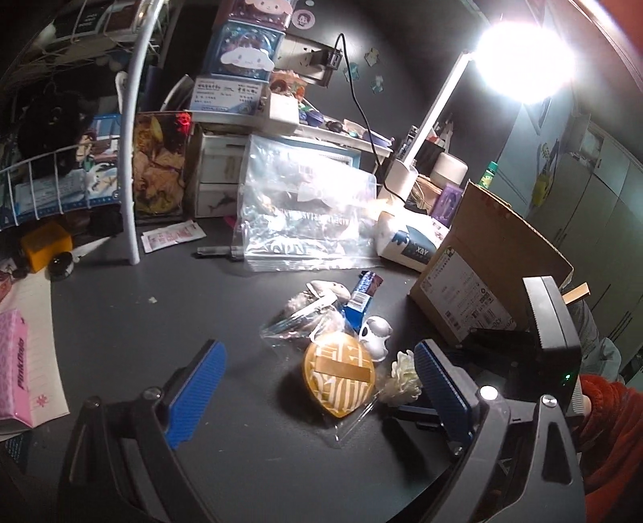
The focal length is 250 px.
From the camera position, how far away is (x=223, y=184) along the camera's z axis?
1.021 ft

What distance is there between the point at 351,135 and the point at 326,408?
413 millimetres

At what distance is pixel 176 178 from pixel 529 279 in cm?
40.2

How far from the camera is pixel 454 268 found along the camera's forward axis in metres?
0.265

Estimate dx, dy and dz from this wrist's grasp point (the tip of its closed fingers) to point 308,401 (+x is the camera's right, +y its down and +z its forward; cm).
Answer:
(-0.9, 7.0, 5.1)

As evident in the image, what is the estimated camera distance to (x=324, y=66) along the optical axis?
34.9 cm

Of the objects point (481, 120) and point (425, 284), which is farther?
point (481, 120)

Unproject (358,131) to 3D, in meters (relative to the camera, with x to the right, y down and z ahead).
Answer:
(0.073, -0.273, 0.421)

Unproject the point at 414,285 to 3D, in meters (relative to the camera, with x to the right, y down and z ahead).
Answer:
(0.132, 0.019, 0.327)

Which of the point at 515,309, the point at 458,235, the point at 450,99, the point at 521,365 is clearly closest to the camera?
the point at 521,365

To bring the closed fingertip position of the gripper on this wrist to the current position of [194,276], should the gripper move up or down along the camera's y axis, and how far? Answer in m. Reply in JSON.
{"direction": "up", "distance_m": 0.030}

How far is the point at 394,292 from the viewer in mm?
334

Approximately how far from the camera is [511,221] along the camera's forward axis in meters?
0.186

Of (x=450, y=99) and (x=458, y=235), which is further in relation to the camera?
(x=450, y=99)

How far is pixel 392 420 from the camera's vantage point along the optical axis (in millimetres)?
184

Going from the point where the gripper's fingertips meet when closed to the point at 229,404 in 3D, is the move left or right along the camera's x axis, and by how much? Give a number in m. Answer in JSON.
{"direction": "left", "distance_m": 0.068}

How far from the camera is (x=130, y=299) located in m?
0.190

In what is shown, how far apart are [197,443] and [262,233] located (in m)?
0.226

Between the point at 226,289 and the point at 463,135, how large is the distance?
2.432 feet

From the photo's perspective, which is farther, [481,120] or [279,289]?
[481,120]

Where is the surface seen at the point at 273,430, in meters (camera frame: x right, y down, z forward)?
(-0.035, 0.117, 0.153)

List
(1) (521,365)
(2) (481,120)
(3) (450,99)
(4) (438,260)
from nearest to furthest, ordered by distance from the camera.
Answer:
(1) (521,365) < (4) (438,260) < (2) (481,120) < (3) (450,99)

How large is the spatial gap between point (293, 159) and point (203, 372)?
11.27 inches

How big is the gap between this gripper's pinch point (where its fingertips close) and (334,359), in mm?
69

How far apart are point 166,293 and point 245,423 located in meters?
0.149

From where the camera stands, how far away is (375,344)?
0.230 metres

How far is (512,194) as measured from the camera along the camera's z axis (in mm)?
1018
